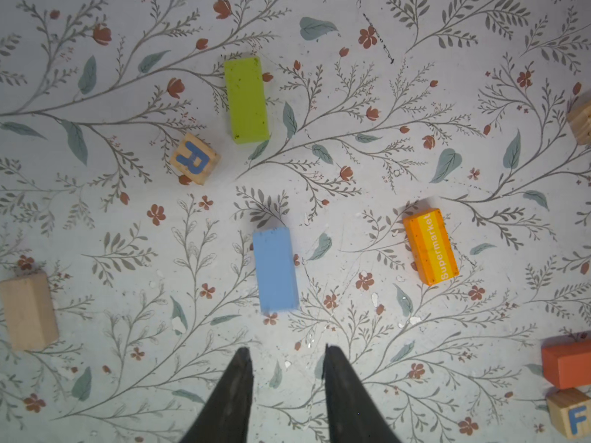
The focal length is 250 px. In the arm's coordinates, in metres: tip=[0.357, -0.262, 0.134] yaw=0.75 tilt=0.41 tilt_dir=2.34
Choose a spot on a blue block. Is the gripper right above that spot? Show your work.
Blue block: at (275, 268)
Going straight down, the gripper lands at: (289, 280)
Error right in the image ≈ -0.011 m
Error up in the image ≈ 0.009 m
Image right, in the arm's axes = (cos(yaw), sin(yaw)) = (cos(0.75), sin(0.75)) = (0.732, 0.682)
Image up, in the arm's axes = (-sin(yaw), cos(yaw)) = (-0.682, 0.732)
Move = error right × image right + error up × image up = -0.011 × (0.732, 0.682) + 0.009 × (-0.682, 0.732) = (-0.014, -0.001) m
Goal = tip + move = (0.357, -0.262) + (-0.014, -0.001) = (0.343, -0.263) m
Length of the move = √((-0.014)² + (-0.001)²) = 0.014 m
Lined up (within 0.02 m)? 0.014 < 0.02, so yes
